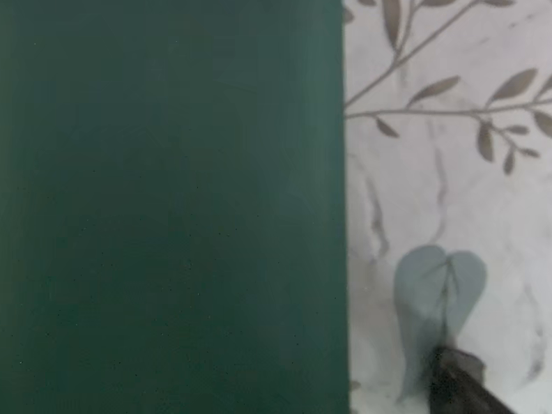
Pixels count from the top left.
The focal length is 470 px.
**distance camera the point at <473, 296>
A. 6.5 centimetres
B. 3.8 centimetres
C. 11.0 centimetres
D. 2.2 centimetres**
C

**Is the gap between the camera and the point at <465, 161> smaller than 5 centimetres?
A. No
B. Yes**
A

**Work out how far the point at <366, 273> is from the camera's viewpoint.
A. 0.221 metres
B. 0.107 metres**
B

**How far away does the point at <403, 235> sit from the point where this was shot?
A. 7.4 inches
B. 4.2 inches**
B

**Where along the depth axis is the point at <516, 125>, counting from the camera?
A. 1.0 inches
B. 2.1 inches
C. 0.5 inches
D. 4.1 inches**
D

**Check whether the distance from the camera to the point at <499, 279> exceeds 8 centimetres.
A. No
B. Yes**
B

